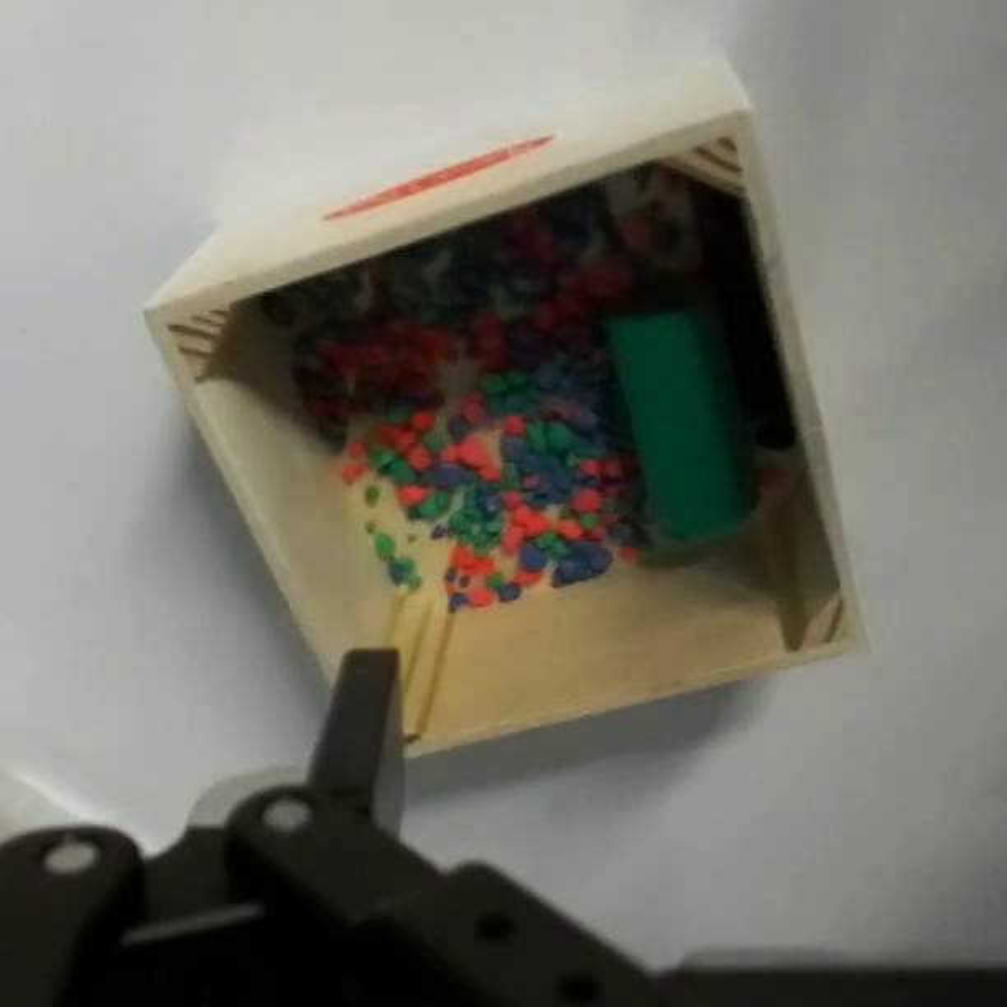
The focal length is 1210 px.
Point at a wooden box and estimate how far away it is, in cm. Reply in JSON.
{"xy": [708, 619], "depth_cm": 31.7}
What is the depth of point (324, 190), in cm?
30.0
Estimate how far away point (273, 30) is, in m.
0.282
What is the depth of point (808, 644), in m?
0.289
